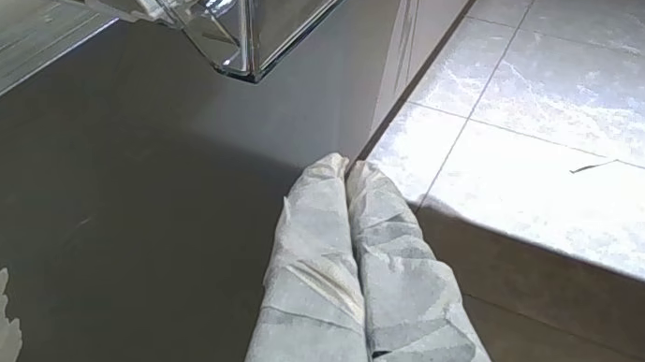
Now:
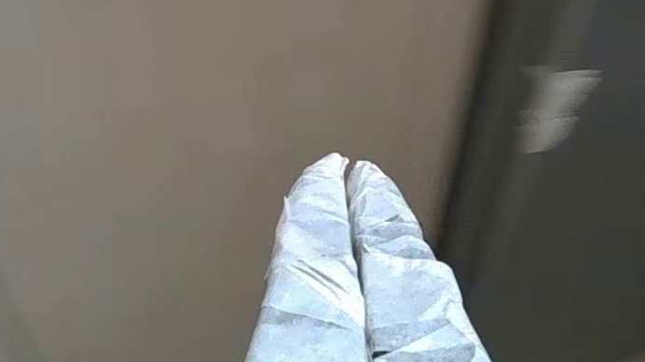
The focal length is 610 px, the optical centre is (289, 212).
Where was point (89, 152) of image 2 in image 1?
out of view
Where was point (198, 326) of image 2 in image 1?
out of view
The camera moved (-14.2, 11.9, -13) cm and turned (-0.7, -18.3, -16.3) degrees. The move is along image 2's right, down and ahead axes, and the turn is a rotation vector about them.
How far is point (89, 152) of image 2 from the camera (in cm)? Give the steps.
Match in image 1: out of view, so can't triangulate
Depth: about 54.3 cm
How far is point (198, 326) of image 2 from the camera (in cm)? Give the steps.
Match in image 1: out of view, so can't triangulate
Depth: about 77.0 cm
